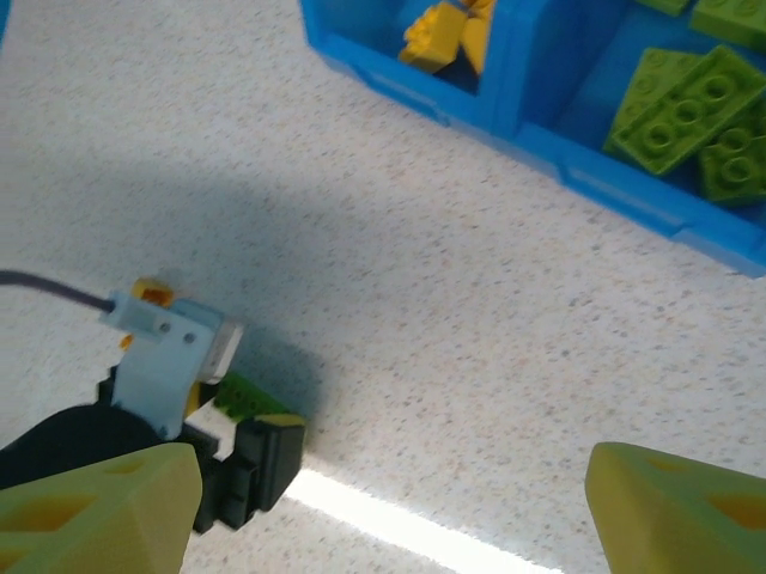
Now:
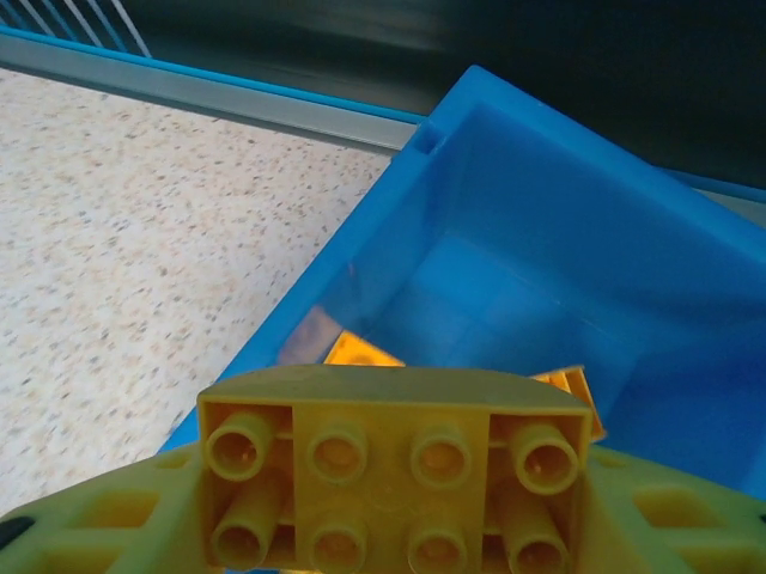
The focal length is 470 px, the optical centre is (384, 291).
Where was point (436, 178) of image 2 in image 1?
out of view
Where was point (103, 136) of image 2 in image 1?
out of view
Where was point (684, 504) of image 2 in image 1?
on the gripper
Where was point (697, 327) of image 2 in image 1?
out of view
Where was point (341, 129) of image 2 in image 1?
out of view
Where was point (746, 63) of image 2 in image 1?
out of view
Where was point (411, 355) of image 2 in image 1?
out of view
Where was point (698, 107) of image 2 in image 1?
out of view
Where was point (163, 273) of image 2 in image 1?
out of view
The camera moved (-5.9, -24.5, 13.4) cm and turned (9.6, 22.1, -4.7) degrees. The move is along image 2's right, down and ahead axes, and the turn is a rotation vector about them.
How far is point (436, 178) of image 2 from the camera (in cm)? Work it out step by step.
In image 1: out of view, so can't triangulate
Depth by eye ≈ 18.2 cm
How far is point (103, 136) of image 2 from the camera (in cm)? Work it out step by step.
In image 1: out of view, so can't triangulate
Depth by eye ≈ 29.3 cm
